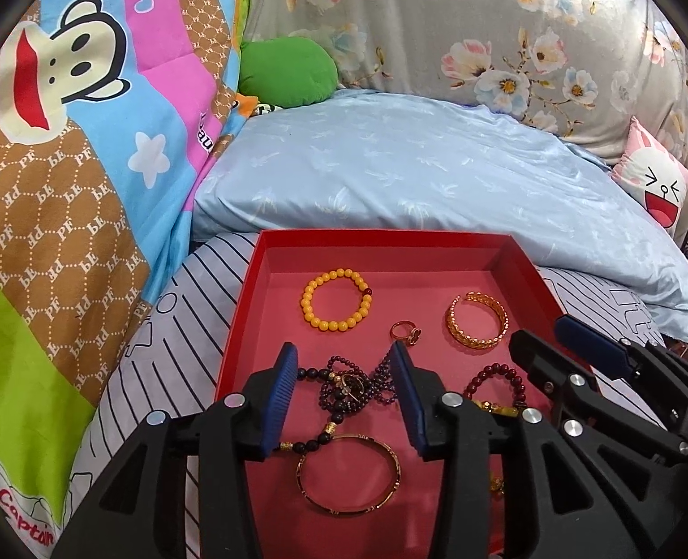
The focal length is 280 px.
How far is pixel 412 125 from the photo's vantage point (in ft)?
1.76

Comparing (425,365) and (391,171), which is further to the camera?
(391,171)

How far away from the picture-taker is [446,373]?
0.599 ft

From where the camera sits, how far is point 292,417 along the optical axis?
15.9cm

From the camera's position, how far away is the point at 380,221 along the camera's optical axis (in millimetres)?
273

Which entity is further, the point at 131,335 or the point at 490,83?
the point at 490,83

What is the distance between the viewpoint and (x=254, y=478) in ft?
0.42

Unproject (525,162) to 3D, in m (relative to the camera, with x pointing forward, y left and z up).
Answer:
(0.454, -0.387, 0.247)

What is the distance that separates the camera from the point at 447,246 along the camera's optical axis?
236 mm

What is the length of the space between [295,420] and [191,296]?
0.15 m

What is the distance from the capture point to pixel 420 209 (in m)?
0.27

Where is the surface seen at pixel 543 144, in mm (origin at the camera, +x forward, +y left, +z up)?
(627, -638, 426)

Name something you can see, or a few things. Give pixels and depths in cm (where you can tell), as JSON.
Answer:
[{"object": "pink cushion", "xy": [655, 182]}, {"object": "cartoon quilt", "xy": [72, 186]}, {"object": "red tray", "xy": [378, 237], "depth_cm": 22.9}, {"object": "small ring", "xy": [404, 331]}, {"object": "yellow bead bracelet", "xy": [307, 298]}, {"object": "pale blue pillow", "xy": [410, 173], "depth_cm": 33.9}]

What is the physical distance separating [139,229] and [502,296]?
356mm

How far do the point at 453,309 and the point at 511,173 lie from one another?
1.112 feet

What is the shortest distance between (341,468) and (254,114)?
0.73 m

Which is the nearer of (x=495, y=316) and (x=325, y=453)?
(x=325, y=453)

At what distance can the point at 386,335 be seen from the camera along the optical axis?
207mm
